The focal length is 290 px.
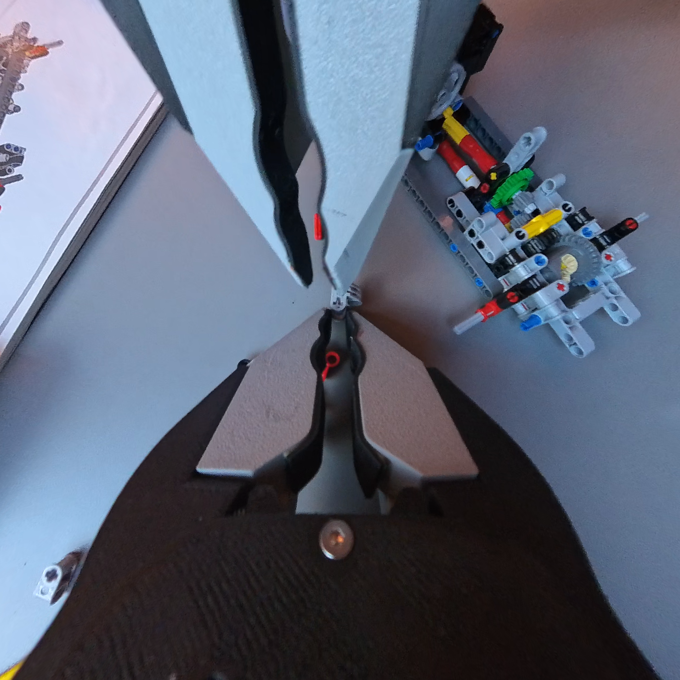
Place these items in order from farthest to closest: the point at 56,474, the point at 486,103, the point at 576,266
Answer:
1. the point at 486,103
2. the point at 576,266
3. the point at 56,474

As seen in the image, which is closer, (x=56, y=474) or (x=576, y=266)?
(x=56, y=474)

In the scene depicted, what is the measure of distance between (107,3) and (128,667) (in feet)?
0.42

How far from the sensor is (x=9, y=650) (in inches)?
4.49

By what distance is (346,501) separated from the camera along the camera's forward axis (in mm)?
135

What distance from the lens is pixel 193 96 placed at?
0.08 m

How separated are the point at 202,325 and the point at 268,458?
0.10 meters

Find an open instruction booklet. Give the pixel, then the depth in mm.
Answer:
(55, 165), 157 mm

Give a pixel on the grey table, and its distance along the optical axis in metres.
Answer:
(147, 331), 0.146 metres

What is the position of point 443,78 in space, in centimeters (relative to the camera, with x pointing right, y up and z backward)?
(2.2, 5.5, -6.0)

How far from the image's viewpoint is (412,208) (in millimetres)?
173

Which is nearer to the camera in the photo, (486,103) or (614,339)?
(614,339)

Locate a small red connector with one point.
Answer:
(330, 362)

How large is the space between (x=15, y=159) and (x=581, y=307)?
12.31 inches

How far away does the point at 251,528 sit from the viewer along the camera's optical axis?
0.05 m

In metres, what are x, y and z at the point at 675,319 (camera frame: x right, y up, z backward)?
(0.198, 0.012, -0.168)

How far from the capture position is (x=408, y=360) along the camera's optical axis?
0.10 m

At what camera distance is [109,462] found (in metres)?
0.13

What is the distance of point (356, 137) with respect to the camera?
71 mm

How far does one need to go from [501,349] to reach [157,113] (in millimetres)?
244
